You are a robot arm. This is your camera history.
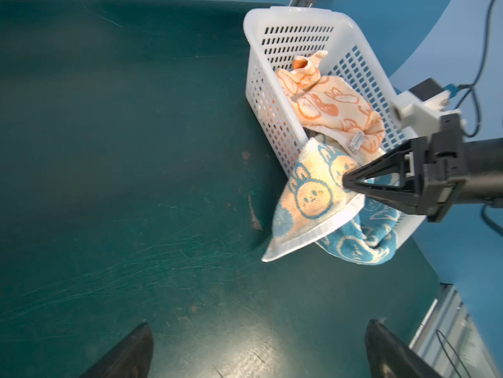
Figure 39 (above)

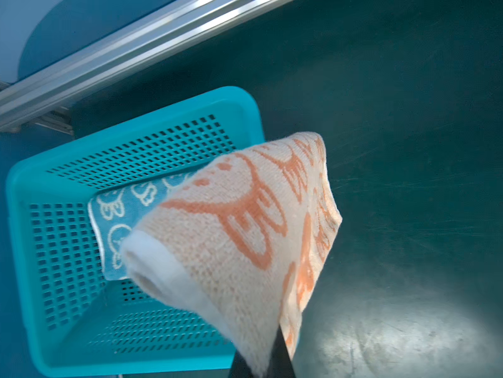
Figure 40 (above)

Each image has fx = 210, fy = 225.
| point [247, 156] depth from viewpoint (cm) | 9.8 |
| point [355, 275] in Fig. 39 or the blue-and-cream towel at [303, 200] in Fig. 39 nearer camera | blue-and-cream towel at [303, 200] in Fig. 39 |
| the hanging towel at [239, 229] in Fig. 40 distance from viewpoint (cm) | 7.2 |
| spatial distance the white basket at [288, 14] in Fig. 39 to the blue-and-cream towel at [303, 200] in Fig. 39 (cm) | 24.6 |
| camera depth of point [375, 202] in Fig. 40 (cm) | 27.4 |
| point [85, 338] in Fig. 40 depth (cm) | 30.8 |
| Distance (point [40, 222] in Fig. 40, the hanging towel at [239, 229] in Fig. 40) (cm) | 38.3 |
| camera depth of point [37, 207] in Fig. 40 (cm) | 31.4 |
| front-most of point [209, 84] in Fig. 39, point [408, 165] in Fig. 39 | point [408, 165] in Fig. 39 |
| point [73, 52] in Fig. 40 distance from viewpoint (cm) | 32.7 |
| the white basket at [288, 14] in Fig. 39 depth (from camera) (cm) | 30.4 |
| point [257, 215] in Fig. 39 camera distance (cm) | 31.4 |
